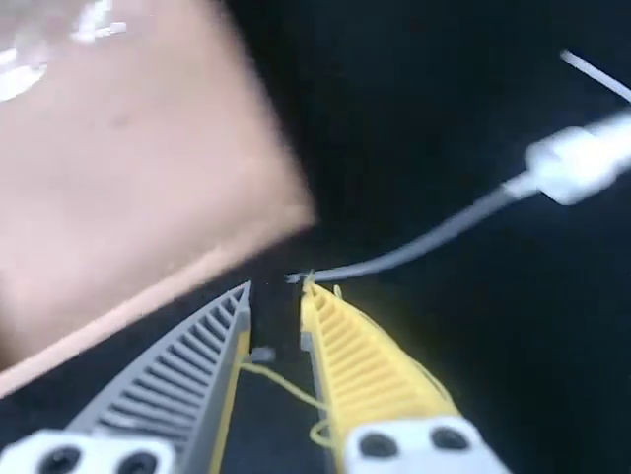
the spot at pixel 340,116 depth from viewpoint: 20 centimeters
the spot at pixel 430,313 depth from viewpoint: 19 centimeters
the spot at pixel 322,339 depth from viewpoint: 10 centimeters
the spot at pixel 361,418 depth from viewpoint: 8 centimeters
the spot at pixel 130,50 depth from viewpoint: 21 centimeters
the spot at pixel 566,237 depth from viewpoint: 19 centimeters
